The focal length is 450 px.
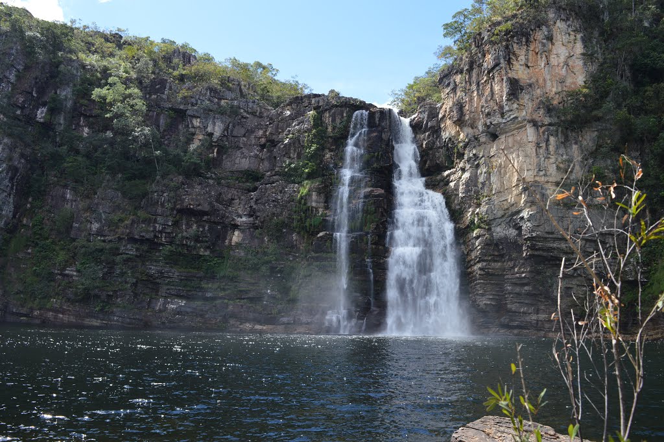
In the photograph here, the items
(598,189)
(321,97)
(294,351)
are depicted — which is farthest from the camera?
(321,97)

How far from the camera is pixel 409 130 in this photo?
138 ft

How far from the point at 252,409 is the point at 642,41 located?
121 feet

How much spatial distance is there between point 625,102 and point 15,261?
1885 inches

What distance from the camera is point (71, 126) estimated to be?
42.4 metres

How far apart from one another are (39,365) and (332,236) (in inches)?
932

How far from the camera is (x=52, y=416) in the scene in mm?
10133

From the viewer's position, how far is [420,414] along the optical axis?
10883 millimetres

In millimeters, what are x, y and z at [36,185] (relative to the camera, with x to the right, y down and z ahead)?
(-25523, -3026, 38812)

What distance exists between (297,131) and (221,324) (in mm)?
19692

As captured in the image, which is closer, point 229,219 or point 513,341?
point 513,341

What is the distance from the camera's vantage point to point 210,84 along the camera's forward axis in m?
48.3

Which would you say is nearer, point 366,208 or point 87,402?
point 87,402

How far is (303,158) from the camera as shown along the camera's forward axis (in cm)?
4206

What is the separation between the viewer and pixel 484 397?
1237 centimetres

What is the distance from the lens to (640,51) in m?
33.8

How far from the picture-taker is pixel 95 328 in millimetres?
32500

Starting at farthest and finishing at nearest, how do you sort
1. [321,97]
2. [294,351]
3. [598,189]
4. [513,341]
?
[321,97], [513,341], [294,351], [598,189]

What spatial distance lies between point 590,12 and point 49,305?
47.1 meters

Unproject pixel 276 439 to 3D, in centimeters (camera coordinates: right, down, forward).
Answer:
(-112, 443, 910)

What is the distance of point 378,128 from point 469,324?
19.4 meters

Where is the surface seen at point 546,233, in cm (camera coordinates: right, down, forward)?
(1451, 88, 3031)

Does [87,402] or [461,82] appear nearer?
[87,402]
